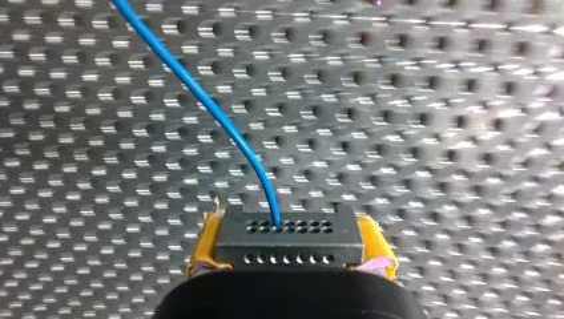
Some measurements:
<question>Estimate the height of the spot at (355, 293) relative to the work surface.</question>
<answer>160 mm</answer>
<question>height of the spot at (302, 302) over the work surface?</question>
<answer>164 mm</answer>
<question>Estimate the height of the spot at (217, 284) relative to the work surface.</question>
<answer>160 mm</answer>
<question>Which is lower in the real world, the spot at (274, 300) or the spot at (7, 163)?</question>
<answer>The spot at (7, 163)</answer>
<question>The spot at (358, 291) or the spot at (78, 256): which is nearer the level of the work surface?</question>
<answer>The spot at (78, 256)</answer>
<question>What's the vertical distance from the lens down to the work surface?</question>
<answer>225 mm</answer>
